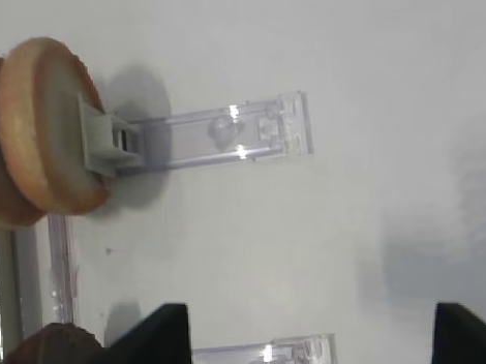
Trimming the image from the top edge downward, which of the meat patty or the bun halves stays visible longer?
the meat patty
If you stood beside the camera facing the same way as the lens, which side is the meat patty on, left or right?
left
